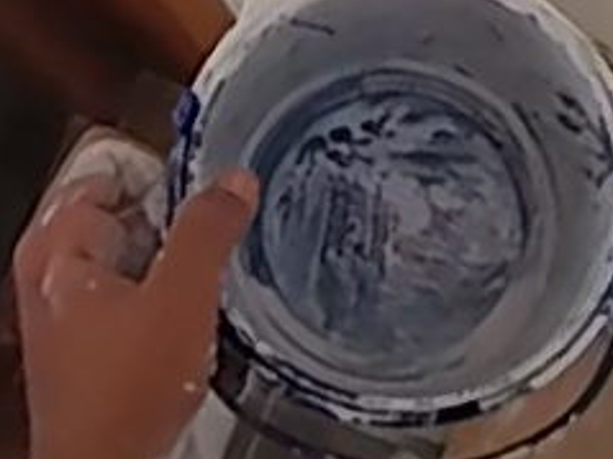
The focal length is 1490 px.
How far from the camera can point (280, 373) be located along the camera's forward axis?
0.496 metres

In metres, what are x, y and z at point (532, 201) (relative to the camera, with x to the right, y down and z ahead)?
(0.101, -0.012, 0.665)

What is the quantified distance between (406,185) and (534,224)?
60 mm

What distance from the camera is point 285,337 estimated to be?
669 millimetres

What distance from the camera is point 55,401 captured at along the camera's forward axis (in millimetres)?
492

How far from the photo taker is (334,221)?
26.29 inches

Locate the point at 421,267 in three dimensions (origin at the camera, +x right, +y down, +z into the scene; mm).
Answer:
(51, 17, 665)

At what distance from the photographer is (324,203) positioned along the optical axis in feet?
2.194

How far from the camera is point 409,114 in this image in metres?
0.671

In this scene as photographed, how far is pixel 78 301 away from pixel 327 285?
0.619 ft

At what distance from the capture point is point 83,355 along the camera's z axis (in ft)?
1.605

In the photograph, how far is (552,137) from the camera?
2.189 feet

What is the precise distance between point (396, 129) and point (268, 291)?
91 mm

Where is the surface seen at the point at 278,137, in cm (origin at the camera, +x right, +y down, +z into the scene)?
(-1.2, -4.1, 67.1)

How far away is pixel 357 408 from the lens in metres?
0.501

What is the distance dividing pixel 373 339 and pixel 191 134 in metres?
0.188

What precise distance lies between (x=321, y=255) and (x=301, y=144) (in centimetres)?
5.0
